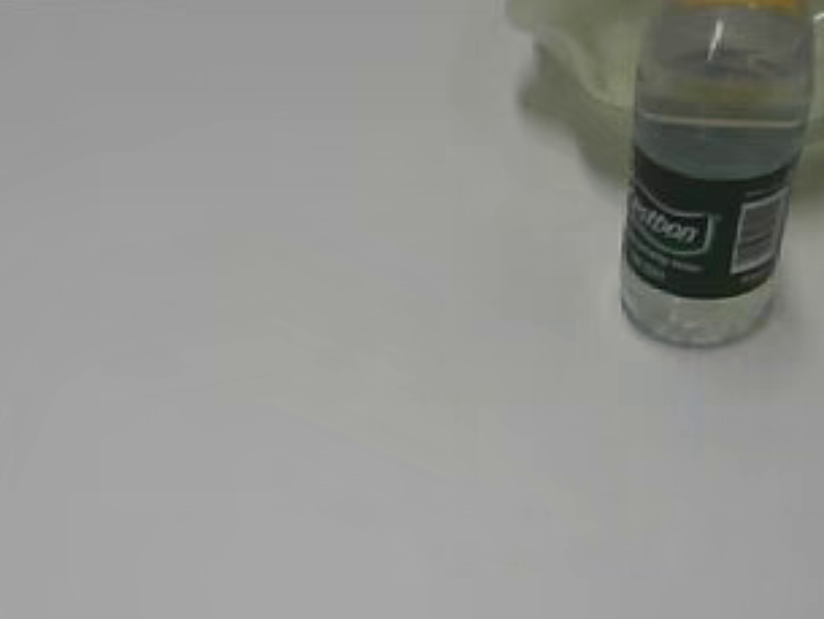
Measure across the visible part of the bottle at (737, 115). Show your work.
Actual size ≈ 5.6 cm
Edges: (635, 108), (805, 121)
Size in pixels = √((805 − 635)² + (121 − 108)²) = 170 px
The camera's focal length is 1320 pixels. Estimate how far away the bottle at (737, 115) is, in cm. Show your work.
Distance from the camera = focal length × actual size / size in pixels = 1320 × 5.6 / 170 = 43.5 cm
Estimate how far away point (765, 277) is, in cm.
48.8
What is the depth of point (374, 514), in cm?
44.9
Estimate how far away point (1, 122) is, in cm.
61.1
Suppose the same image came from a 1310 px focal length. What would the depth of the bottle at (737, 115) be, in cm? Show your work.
Distance from the camera = focal length × actual size / size in pixels = 1310 × 5.6 / 170 = 43.2 cm
